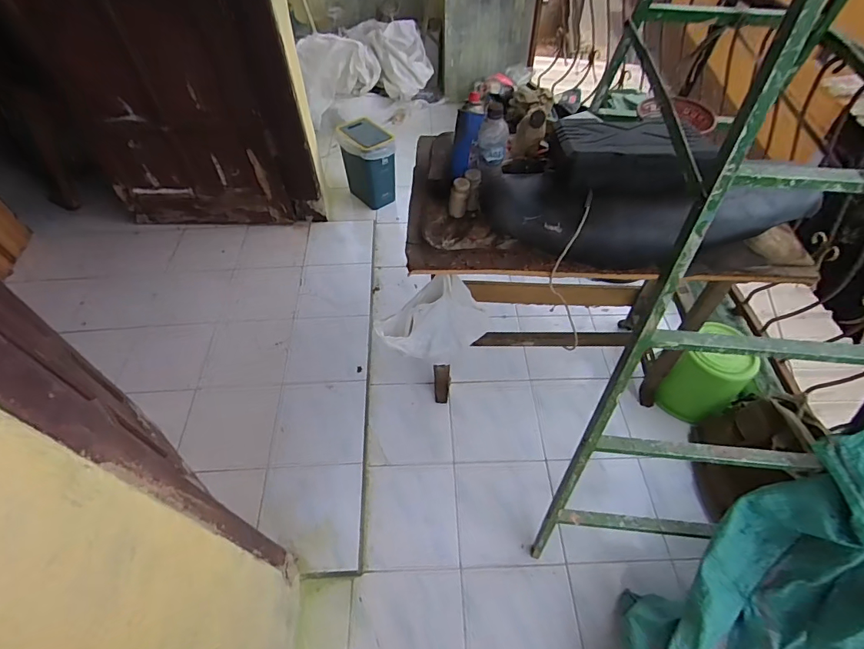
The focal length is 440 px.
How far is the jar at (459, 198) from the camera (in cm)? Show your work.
Opposite edges: (462, 177), (455, 218)
Actual size ~ 9.4 cm
Apparent size = sqrt((462 - 455)**2 + (218 - 177)**2) = 42 px
Distance = focal length * actual size / apparent size = 440 * 9.4 / 42 = 98.5 cm
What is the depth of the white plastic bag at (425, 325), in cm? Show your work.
Opposite edges: (386, 345), (465, 283)
Actual size ~ 25.9 cm
Apparent size = sqrt((465 - 386)**2 + (345 - 283)**2) = 100 px
Distance = focal length * actual size / apparent size = 440 * 25.9 / 100 = 114.0 cm
